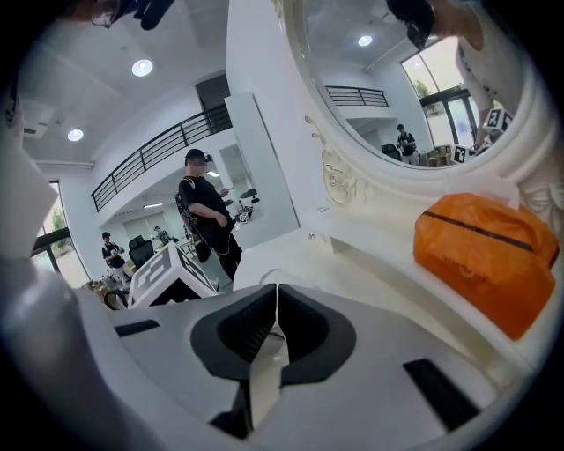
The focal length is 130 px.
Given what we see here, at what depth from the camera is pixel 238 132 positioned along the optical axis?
979mm

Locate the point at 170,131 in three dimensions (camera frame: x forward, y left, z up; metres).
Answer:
(2.676, 3.131, 2.532)

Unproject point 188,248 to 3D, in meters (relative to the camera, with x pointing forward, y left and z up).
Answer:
(3.563, 2.860, -0.861)

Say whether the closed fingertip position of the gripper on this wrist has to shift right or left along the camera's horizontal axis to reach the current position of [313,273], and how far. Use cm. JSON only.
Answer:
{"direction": "right", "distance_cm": 8.9}

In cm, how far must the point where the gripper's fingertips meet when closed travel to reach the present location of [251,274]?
35.5

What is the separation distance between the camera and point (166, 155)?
9.248ft

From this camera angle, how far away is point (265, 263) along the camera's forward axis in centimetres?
45.6

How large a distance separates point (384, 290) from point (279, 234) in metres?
1.097

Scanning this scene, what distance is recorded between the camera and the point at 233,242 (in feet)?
4.291

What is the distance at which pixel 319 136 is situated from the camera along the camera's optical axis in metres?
0.368

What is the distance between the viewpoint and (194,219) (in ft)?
3.857

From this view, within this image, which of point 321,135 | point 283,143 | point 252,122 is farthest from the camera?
point 252,122

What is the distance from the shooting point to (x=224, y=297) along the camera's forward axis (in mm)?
77

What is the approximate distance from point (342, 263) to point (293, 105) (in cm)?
62.0

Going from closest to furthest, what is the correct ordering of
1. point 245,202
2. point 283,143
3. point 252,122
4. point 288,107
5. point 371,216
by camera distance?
point 371,216, point 288,107, point 283,143, point 252,122, point 245,202

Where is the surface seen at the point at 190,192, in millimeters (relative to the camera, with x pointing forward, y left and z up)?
(1132, 876, 276)

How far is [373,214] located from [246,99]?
4.392 ft

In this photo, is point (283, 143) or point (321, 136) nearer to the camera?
point (321, 136)

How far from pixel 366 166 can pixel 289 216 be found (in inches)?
39.15

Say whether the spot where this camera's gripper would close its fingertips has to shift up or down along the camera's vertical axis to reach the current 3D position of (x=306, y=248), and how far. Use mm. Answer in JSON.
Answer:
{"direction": "down", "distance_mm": 44}

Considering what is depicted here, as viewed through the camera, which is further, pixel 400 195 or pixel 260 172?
pixel 260 172

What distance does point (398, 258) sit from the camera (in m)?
0.139

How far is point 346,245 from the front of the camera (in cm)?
34.6

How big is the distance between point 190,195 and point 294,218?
103.2 cm

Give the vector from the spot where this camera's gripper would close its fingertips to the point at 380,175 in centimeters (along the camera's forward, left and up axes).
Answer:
(11.4, -20.4, 14.3)

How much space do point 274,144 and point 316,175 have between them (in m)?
0.667

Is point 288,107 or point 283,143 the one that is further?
point 283,143
